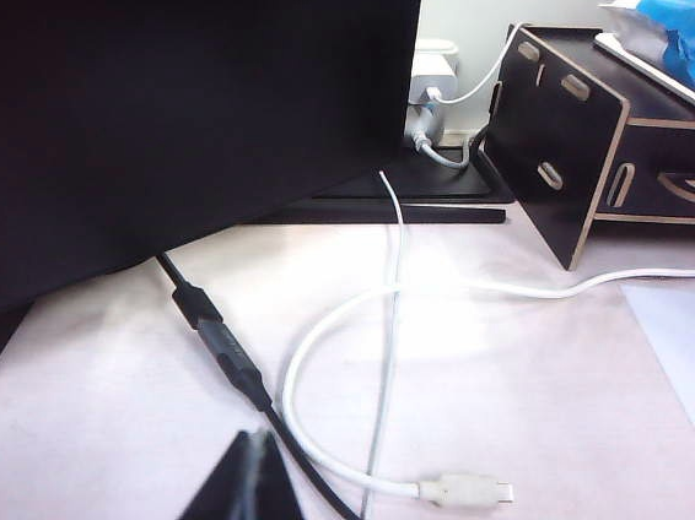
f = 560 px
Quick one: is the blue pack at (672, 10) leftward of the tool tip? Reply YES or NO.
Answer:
NO
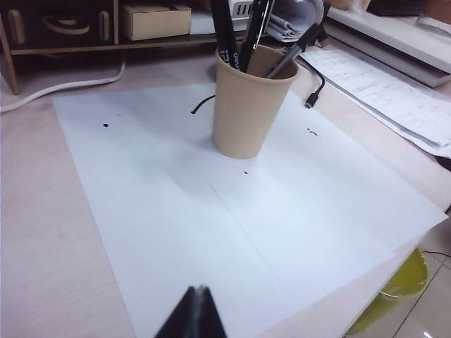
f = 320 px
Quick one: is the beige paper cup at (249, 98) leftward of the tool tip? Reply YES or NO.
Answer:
NO
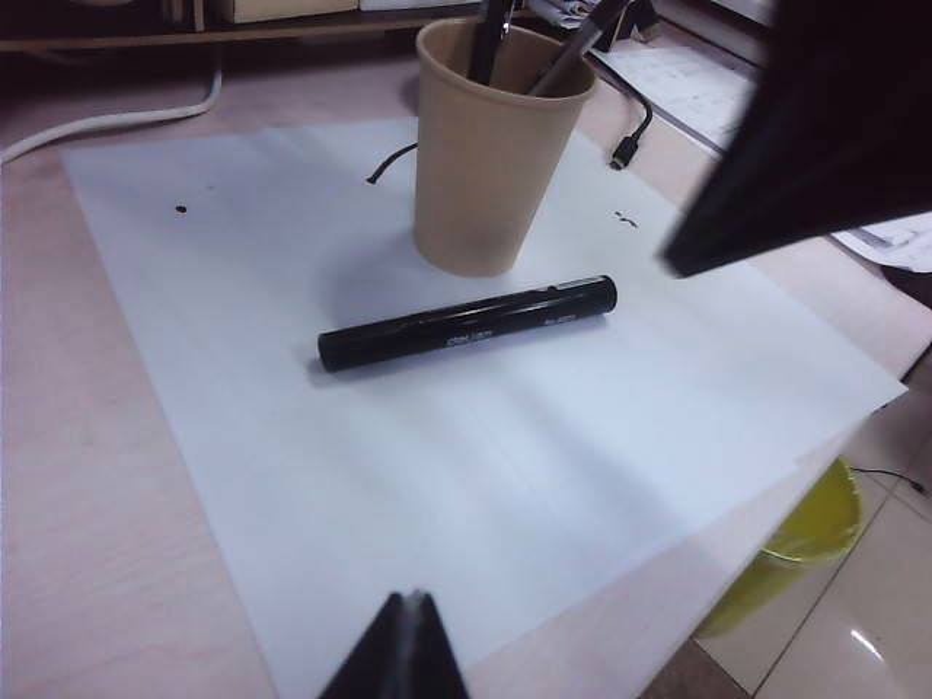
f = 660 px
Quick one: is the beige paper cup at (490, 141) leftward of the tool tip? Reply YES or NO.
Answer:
NO
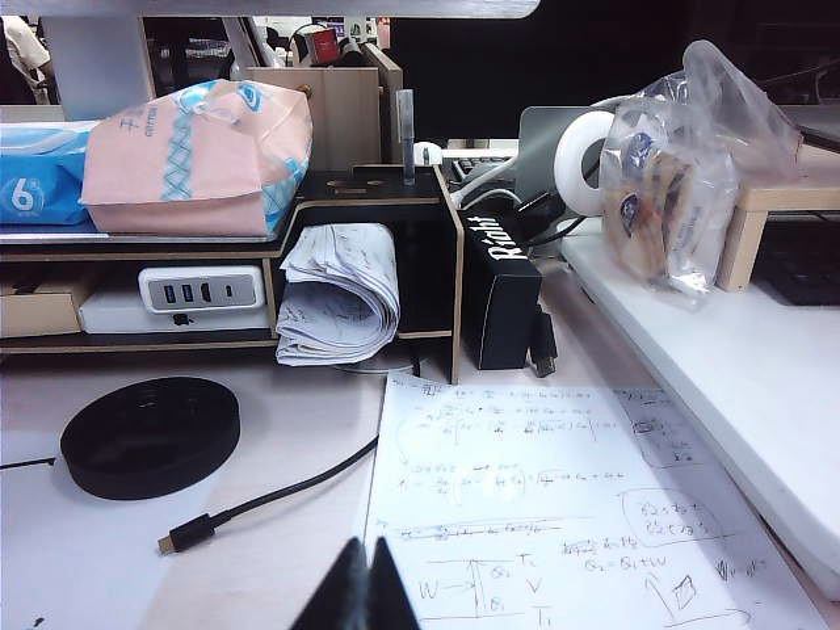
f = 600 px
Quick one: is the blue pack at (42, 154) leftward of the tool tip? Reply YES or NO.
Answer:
YES
